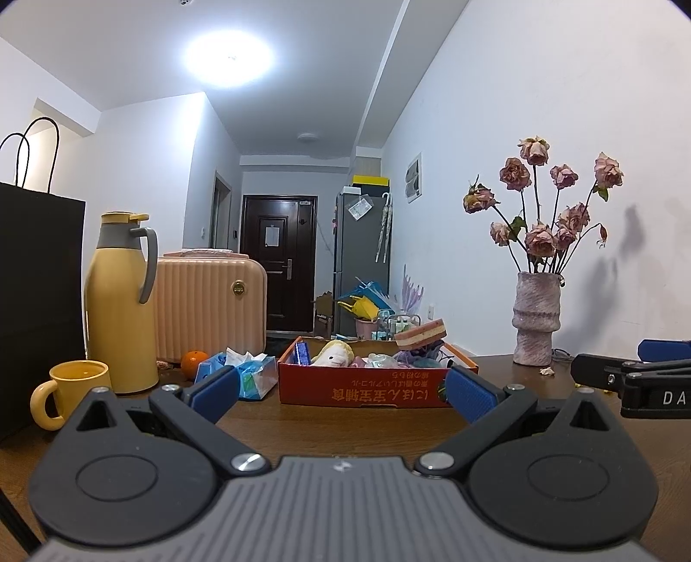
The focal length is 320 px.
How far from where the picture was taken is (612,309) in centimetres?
64.6

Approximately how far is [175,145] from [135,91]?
0.818 m

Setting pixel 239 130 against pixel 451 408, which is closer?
pixel 451 408

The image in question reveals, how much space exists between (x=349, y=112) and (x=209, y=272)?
316.1 centimetres

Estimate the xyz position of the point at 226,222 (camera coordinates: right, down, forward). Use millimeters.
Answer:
(-1572, -889, 4073)

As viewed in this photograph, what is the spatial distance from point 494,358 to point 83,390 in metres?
0.909

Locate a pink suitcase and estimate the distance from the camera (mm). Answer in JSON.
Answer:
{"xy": [207, 303], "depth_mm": 625}

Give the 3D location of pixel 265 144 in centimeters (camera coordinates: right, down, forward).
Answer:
(-108.9, -201.3, 410.1)

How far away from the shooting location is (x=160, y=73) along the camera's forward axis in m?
2.090

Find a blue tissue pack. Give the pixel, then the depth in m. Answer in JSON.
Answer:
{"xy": [255, 374], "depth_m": 0.512}

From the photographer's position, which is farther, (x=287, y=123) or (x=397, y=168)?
(x=287, y=123)

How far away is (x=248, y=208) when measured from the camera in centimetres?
477.4

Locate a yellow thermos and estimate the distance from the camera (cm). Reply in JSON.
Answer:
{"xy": [121, 303], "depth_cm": 43.7}

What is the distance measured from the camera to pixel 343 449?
0.363 metres

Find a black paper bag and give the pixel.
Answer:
(35,294)

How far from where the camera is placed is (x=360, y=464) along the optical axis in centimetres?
5.9

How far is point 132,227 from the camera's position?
0.463 meters

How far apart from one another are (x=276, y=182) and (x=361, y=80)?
2.571 metres

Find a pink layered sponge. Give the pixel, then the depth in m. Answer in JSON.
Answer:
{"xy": [420, 334], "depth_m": 0.527}

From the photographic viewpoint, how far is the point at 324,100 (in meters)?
2.927

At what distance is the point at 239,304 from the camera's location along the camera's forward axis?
636 millimetres

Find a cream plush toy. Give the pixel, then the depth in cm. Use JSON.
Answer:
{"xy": [333, 352], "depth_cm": 54.0}

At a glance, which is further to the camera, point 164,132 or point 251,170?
point 251,170
